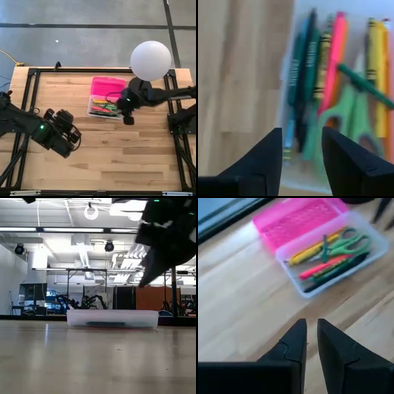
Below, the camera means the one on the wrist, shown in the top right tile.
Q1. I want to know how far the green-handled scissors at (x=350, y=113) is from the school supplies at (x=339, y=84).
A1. 3.6 cm

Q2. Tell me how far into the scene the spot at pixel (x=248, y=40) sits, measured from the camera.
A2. 23.5 cm

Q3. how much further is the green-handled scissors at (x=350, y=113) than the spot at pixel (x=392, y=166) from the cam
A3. 13.9 cm

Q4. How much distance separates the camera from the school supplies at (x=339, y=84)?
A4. 21.9 cm

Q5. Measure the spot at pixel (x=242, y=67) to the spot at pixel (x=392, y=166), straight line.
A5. 19.4 cm

